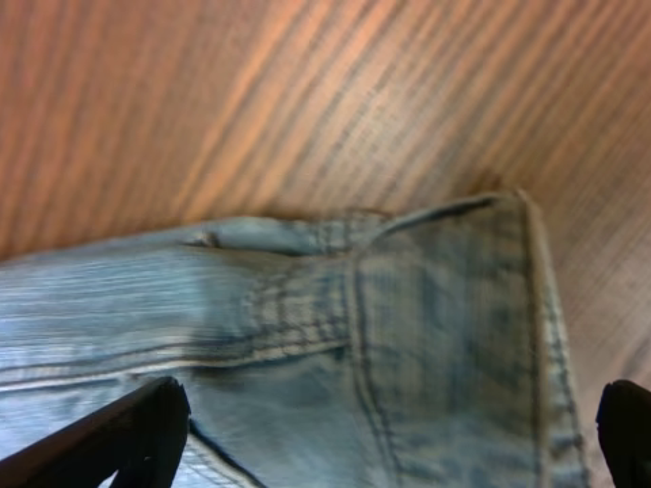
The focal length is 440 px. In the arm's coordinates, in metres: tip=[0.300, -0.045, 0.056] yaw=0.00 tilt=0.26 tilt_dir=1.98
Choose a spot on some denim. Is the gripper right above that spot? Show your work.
Denim: pixel (356, 332)
Going straight down, the gripper lands at: (409, 313)
Offset right in the image ≈ -0.018 m
Offset up in the image ≈ -0.006 m
Image right, in the arm's axes = (cos(yaw), sin(yaw)) = (cos(0.00), sin(0.00)) = (1.000, 0.000)
Image up, in the arm's axes = (-sin(yaw), cos(yaw)) = (0.000, 1.000)
Move = offset right × image right + offset up × image up = -0.018 × (1.000, 0.000) + (-0.006) × (0.000, 1.000) = (-0.018, -0.006) m
Target = tip + move = (0.300, -0.045) + (-0.018, -0.006) = (0.282, -0.051) m
Length of the move = √((-0.018)² + (-0.006)²) = 0.019 m
Lined up (within 0.02 m)? 0.019 < 0.02, so yes
